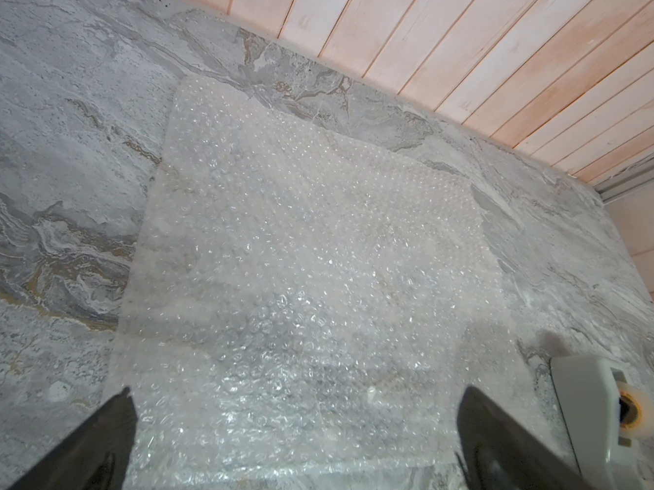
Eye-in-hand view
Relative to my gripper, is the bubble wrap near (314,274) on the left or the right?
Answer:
right
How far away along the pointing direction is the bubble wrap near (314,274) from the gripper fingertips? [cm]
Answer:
17
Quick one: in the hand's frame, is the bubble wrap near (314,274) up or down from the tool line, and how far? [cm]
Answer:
down 8
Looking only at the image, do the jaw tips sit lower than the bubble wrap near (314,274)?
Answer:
yes
